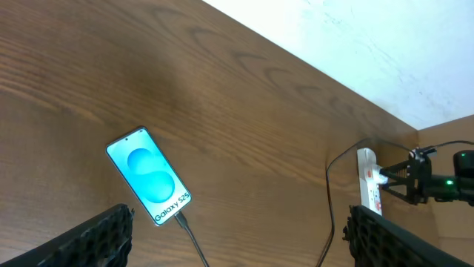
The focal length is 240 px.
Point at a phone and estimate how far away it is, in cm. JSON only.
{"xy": [153, 181], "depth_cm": 37.7}
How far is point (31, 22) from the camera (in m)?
0.355
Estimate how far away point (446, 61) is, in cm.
64.8
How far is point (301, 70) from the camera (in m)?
0.677
